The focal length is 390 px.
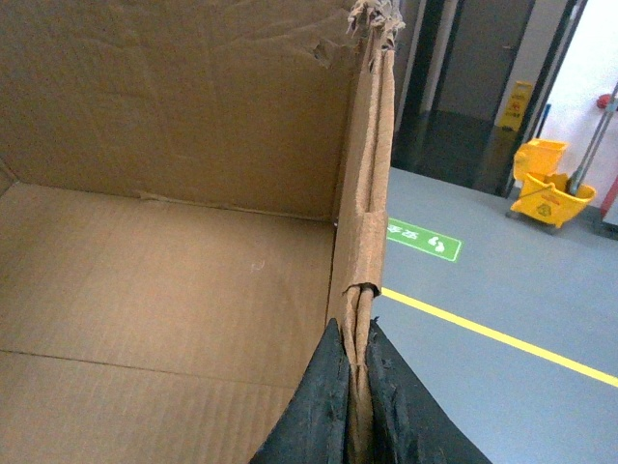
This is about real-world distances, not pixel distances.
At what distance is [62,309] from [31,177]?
0.138m

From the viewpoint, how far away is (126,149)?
0.294m

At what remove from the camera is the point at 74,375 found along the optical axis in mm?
249

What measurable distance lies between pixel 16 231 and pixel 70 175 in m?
0.062

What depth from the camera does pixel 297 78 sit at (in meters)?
0.230

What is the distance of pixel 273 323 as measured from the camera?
0.277 metres

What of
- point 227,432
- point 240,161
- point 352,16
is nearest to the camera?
point 352,16

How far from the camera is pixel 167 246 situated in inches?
12.40

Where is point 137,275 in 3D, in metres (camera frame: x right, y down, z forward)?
(-0.137, 0.028, 0.298)

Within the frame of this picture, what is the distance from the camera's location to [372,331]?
8.6 centimetres

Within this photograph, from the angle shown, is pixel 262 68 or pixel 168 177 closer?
pixel 262 68

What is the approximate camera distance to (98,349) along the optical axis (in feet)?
0.856

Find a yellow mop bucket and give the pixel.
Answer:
(547, 184)

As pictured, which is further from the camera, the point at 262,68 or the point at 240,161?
the point at 240,161

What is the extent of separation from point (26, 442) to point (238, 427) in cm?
12.2

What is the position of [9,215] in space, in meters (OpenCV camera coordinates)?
(-0.259, -0.021, 0.325)

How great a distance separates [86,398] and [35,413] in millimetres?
28

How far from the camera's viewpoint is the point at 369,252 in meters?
0.102
